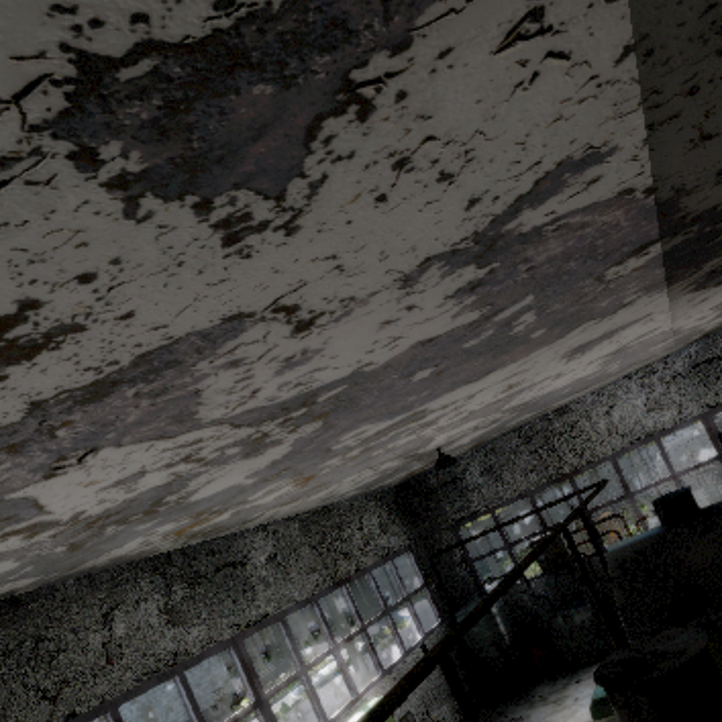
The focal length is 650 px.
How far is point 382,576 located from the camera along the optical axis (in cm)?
5577

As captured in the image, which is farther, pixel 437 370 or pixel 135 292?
pixel 437 370

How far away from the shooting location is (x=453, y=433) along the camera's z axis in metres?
12.8

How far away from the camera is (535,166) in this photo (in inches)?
129

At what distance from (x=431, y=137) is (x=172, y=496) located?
18.4 feet

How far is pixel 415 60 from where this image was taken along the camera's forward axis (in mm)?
2267

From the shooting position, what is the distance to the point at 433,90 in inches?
96.2

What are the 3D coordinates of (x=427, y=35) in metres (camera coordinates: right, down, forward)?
(0.23, -0.97, 2.19)

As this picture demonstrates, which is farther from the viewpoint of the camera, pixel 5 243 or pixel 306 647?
pixel 306 647

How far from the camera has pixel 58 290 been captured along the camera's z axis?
9.02 ft

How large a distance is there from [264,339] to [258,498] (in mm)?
6508

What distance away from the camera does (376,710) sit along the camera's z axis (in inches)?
159

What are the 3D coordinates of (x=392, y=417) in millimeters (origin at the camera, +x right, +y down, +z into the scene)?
(439, 735, 8210)

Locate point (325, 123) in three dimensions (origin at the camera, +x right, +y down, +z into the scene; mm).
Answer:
(-89, -769, 2400)

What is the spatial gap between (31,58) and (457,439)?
43.0 ft

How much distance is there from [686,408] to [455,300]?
1419 cm

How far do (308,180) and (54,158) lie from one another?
34.3 inches

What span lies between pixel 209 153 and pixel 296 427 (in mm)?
4421

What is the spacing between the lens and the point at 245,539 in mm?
13249

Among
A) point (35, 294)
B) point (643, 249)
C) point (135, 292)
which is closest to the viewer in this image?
point (35, 294)

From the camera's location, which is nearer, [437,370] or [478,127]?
[478,127]

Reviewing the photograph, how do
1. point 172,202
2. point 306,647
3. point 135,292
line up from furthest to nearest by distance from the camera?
point 306,647
point 135,292
point 172,202

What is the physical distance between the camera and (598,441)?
57.0 ft
